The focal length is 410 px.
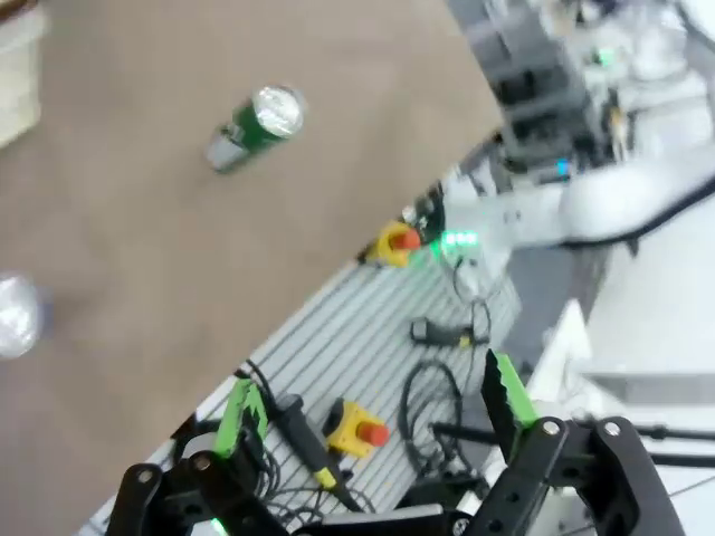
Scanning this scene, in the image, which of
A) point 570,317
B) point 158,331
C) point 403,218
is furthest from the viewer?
point 570,317

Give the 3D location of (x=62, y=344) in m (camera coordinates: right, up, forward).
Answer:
(-0.288, -0.068, 0.314)

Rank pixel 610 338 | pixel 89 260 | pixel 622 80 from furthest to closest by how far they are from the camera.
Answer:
pixel 610 338
pixel 622 80
pixel 89 260

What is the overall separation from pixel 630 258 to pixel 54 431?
427.4 centimetres

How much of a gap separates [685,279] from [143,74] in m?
3.894

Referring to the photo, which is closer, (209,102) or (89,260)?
(89,260)

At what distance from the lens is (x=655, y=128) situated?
2.368 metres

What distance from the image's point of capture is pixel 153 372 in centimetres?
37.4

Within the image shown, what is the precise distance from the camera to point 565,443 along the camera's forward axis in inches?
3.51

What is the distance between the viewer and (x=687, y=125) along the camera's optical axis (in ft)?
7.116

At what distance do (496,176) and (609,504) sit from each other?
2756mm

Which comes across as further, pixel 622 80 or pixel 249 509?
pixel 622 80

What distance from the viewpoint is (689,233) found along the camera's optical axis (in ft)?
9.686

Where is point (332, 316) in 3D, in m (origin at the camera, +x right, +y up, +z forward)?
(-0.045, -0.072, 0.691)

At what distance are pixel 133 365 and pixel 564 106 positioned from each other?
266.8 cm

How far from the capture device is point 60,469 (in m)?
0.295

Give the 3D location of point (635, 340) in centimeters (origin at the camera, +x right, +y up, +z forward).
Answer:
(228.8, -54.4, 278.0)

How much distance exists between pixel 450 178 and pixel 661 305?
3084mm

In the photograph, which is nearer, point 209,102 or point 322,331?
point 209,102

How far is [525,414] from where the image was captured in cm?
10.3

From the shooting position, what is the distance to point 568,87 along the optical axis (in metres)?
2.118

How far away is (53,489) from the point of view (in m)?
0.284

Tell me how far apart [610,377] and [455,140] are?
613mm
